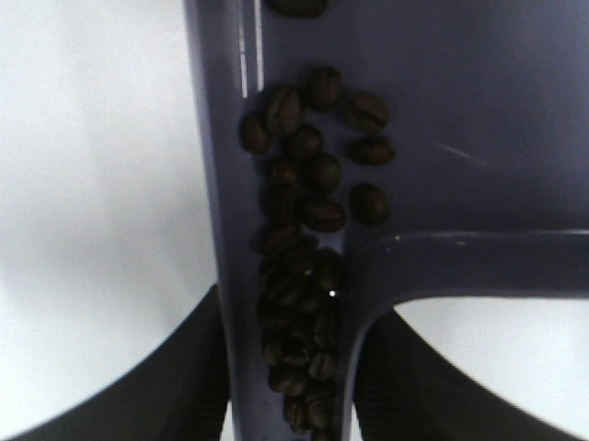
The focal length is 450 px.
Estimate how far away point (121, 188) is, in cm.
11.7
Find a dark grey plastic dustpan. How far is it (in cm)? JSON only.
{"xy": [483, 80], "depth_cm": 10.3}
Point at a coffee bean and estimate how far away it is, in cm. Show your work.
Pixel: (369, 202)
Edge pixels: (368, 184), (371, 224)
Span in the image = sqrt((371 - 368)^2 + (224 - 184)^2) = 40 px
Physical span: about 1.0 cm
Distance from the camera = focal length * physical span / span in the image = 450 * 1.0 / 40 = 11.2 cm
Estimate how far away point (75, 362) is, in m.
0.15
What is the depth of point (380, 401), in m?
0.09
